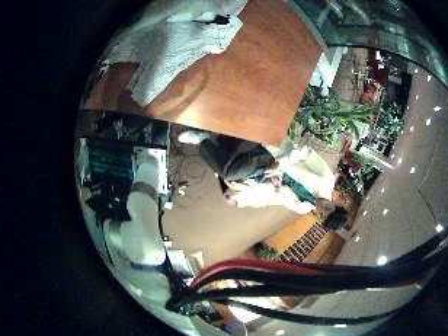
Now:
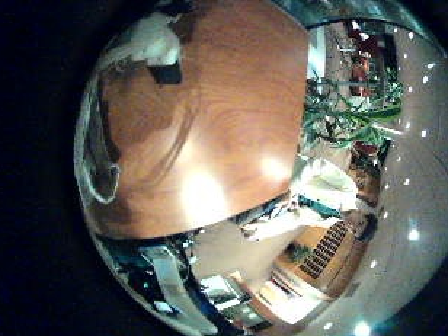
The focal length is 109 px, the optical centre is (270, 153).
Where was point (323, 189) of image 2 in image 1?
[305, 171]
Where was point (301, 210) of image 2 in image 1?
[283, 188]
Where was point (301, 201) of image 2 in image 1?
[284, 180]
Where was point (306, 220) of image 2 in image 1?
[285, 198]
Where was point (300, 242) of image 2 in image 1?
[269, 243]
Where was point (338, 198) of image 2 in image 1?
[315, 182]
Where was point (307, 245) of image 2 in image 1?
[277, 246]
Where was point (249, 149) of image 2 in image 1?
[268, 95]
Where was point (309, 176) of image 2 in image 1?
[296, 159]
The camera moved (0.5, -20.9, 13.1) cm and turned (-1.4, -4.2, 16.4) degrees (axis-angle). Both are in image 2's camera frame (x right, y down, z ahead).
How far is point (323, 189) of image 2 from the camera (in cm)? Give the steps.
Same point in image 1: (305, 171)
Lens distortion: too large to triangulate
Estimated depth ≈ 64.6 cm
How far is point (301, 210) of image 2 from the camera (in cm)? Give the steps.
Same point in image 1: (283, 188)
Lens distortion: too large to triangulate
Estimated depth ≈ 75.3 cm
